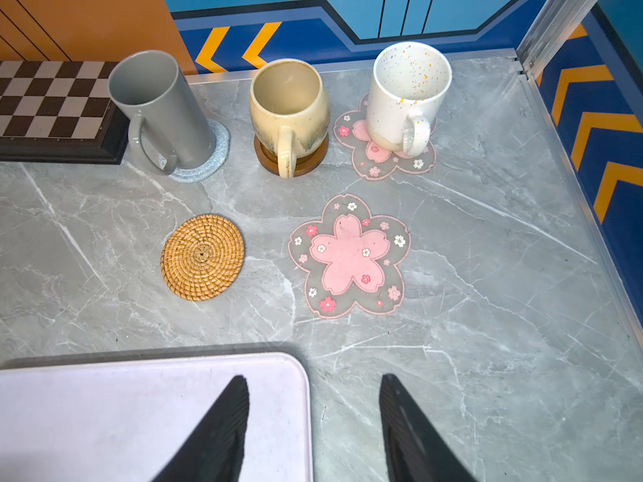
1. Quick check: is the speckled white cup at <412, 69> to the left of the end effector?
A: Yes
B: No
B
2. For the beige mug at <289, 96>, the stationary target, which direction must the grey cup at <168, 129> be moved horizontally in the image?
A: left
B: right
B
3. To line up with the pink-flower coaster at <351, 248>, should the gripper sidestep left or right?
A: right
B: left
A
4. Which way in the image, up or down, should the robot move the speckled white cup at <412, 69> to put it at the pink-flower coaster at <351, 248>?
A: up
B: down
B
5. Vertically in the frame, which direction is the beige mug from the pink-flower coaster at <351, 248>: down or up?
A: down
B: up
B
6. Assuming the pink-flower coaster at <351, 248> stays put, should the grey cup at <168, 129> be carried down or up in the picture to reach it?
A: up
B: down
B
